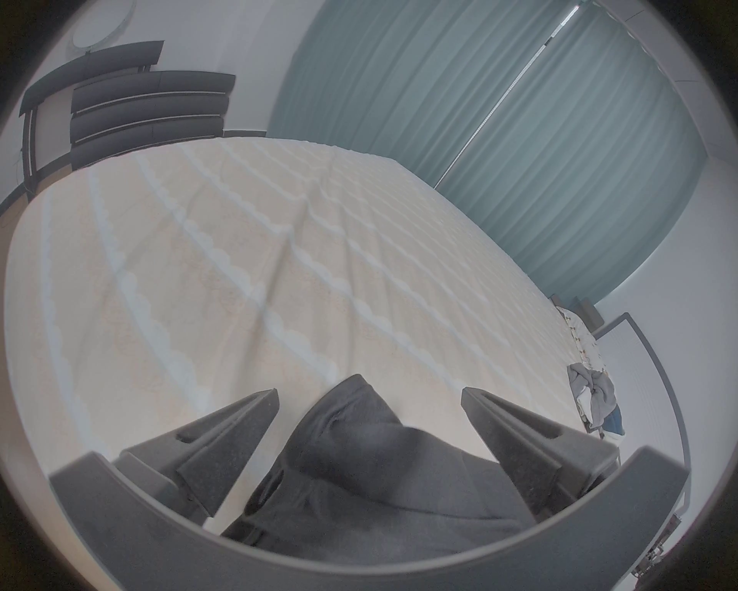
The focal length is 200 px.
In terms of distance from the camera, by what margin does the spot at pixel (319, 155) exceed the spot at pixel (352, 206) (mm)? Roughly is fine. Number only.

113

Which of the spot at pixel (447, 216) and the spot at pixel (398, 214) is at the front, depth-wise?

spot at pixel (398, 214)

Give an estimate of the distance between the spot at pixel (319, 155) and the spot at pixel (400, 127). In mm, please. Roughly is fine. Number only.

1214

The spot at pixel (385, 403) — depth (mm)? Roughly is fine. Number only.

143

